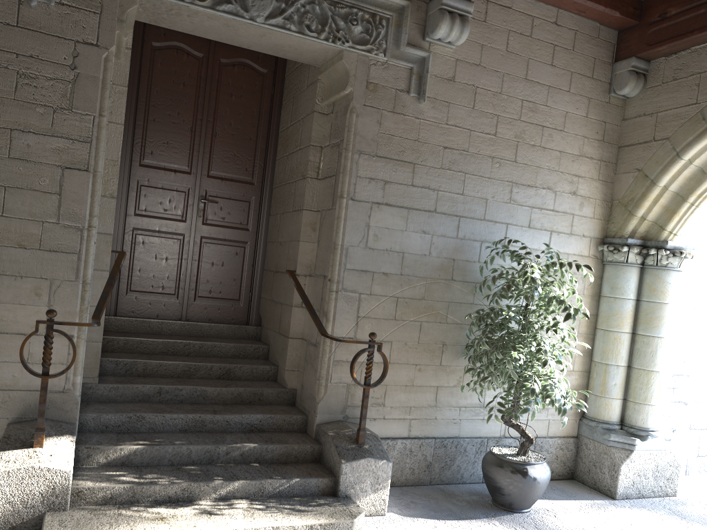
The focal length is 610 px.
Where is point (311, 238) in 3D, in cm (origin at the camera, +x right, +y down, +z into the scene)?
(-27, -35, 387)

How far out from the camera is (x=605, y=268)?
4.28 m

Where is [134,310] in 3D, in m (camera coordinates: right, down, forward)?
(-1.52, 0.12, 4.25)

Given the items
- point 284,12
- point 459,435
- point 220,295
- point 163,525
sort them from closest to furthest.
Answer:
point 163,525, point 284,12, point 459,435, point 220,295

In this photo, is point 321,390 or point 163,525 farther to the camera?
point 321,390

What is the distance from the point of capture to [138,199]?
4208 millimetres

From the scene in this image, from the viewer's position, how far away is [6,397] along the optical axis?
2.92 m

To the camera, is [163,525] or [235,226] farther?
[235,226]

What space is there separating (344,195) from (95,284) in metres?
1.48

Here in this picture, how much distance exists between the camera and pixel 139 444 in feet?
10.2

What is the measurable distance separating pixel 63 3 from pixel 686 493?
193 inches

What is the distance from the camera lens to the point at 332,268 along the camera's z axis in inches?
140

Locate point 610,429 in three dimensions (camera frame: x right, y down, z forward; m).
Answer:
(1.76, 0.93, 4.19)

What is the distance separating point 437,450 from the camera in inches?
153

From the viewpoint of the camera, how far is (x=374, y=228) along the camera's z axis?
11.9ft

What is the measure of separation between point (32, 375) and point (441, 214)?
7.96 ft

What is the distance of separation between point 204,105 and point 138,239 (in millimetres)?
1051

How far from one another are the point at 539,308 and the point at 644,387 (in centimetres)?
120

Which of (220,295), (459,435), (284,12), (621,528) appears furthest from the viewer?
(220,295)

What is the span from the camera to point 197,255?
4386mm

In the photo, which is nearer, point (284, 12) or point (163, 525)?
point (163, 525)

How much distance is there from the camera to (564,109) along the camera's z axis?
4.10 m

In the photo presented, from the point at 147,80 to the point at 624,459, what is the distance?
161 inches
